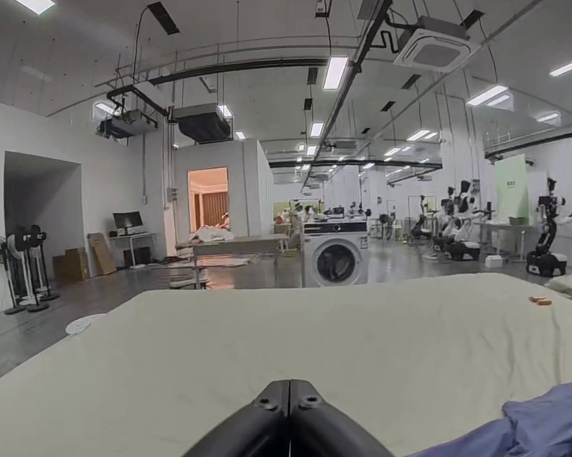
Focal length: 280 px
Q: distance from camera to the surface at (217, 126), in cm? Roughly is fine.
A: 638 cm
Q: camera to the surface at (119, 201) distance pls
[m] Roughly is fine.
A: 5.89 m
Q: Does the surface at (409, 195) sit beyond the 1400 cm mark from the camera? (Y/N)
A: N
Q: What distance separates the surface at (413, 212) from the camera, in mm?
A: 8828 mm
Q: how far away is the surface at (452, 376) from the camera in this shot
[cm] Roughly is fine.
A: 47 cm
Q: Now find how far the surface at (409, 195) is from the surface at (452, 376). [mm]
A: 9276 mm
